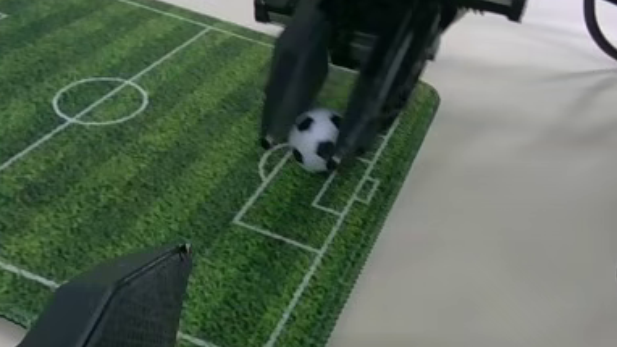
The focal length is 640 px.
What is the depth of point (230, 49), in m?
0.28
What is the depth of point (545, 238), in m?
0.22
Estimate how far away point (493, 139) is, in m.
0.27
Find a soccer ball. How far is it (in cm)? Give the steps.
Location: (315, 131)
Opposite edges: (305, 168), (319, 109)
Apparent size = √((319 − 305)² + (168 − 109)²) = 61 px
Real size ≈ 2.0 cm
Depth = focal length × real size / apparent size = 640 × 2.0 / 61 = 21.0 cm
